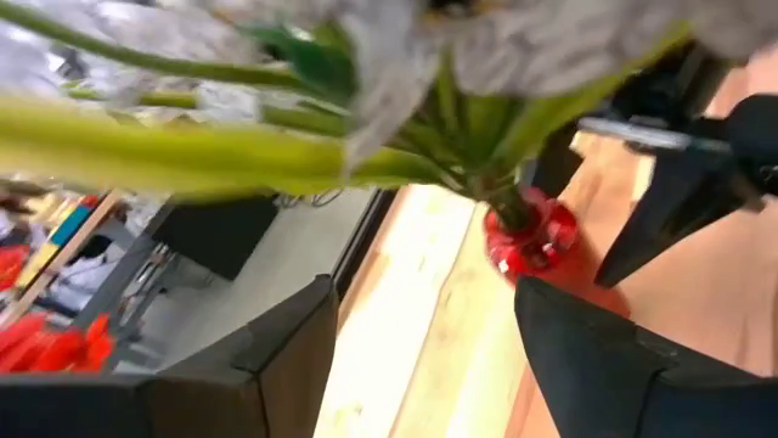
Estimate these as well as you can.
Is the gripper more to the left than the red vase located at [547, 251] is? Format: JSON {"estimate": true}
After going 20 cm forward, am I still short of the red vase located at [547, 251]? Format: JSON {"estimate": false}
